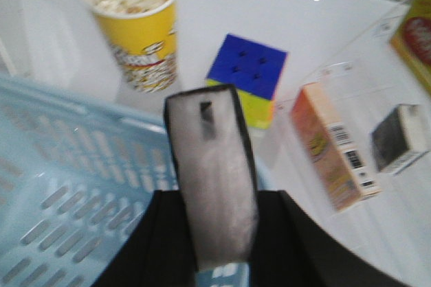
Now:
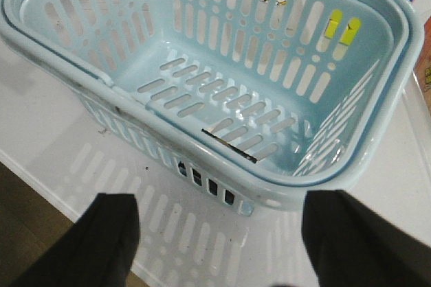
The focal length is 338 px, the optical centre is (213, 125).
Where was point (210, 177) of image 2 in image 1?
out of view
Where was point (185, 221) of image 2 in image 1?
out of view
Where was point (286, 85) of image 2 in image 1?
hidden
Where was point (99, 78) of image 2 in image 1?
out of view
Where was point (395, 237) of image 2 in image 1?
on the gripper
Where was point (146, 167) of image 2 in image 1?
out of view
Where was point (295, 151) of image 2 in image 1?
hidden
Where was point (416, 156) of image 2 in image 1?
hidden
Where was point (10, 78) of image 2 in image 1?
out of view
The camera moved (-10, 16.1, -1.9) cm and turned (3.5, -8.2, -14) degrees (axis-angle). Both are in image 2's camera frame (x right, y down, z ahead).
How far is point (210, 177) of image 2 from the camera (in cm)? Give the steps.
Same point in image 1: out of view, so can't triangulate
Depth ≈ 22.3 cm
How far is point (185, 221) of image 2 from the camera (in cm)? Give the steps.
Same point in image 1: out of view, so can't triangulate
Depth ≈ 37.3 cm
